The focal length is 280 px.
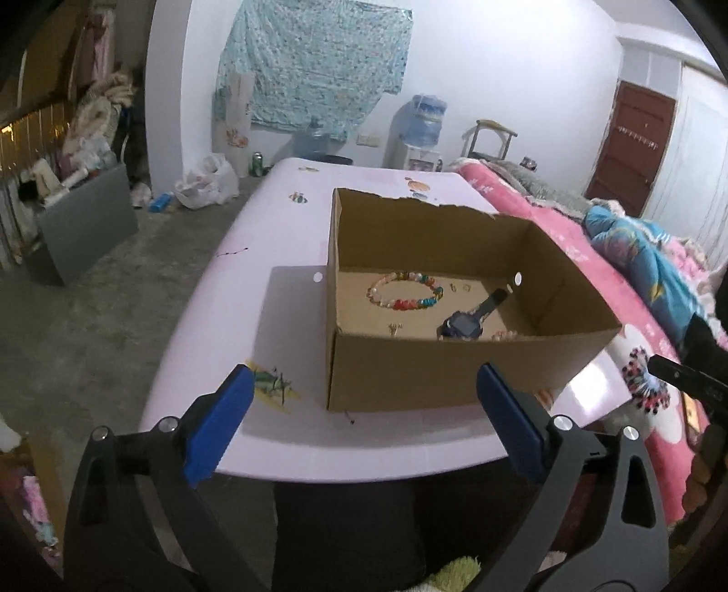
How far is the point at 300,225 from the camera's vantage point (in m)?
0.446

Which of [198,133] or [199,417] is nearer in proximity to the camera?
[199,417]

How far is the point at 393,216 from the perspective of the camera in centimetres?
33.5

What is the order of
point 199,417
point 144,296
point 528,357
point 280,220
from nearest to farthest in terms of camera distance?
point 199,417
point 528,357
point 280,220
point 144,296

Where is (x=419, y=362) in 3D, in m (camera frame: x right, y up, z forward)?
(0.034, -0.046, 0.173)

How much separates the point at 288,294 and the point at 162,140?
1649 millimetres

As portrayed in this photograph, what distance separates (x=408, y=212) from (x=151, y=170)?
5.892ft

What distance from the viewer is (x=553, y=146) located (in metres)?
1.971

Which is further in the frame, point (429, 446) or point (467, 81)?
point (467, 81)

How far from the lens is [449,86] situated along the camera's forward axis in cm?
163.4

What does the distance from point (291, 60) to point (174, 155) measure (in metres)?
1.013

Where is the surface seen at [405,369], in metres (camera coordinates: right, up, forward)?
(0.026, -0.052, 0.178)

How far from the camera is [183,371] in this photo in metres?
0.219

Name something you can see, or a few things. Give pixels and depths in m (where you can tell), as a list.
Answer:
- beaded bracelet (405, 290)
- dark watch (473, 319): 0.318 m

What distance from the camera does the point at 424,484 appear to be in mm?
195

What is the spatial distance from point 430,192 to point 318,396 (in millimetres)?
594

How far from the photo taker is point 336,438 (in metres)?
0.208

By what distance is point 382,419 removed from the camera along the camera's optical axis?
227mm
